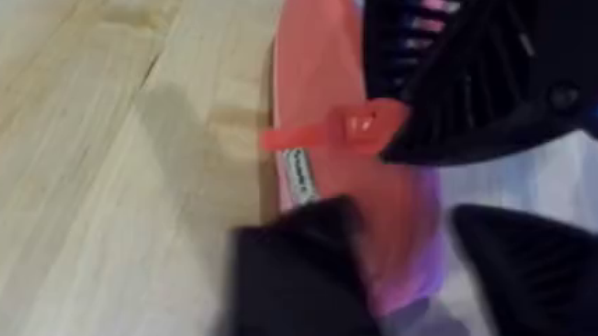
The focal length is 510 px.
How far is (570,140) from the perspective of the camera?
33.1 cm

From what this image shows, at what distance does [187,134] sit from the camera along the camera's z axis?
11.32 inches

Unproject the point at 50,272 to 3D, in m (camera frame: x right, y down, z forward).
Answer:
(-0.116, 0.049, 0.236)

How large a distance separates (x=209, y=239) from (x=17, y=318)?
9.2 centimetres

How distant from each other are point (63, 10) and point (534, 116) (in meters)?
0.305

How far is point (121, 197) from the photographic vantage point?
0.262 meters

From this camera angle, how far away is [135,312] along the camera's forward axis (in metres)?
0.233

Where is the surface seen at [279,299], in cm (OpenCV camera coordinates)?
(-0.5, 3.4, 13.0)

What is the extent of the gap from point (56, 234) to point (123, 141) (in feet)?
0.202

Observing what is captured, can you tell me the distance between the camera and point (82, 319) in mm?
228

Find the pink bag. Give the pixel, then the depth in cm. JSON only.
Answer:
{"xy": [370, 209], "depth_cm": 20.3}

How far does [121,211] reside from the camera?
258mm

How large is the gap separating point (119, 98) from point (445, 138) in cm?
21.6

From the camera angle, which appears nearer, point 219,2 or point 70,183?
point 70,183

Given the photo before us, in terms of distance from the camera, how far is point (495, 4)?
0.407ft

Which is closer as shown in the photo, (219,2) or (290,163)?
(290,163)

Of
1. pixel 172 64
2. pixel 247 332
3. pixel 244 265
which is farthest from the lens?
pixel 172 64

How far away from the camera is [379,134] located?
16.2 centimetres
